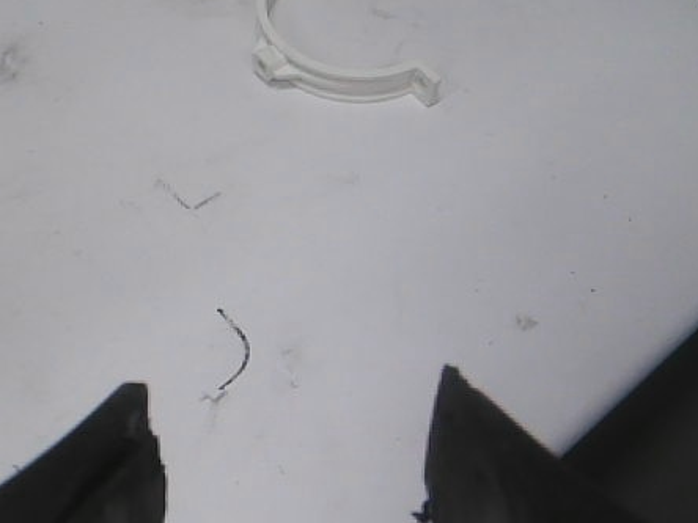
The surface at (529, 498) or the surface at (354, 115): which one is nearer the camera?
the surface at (529, 498)
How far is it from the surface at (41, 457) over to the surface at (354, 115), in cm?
37.5 cm
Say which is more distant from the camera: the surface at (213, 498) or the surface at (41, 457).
the surface at (213, 498)
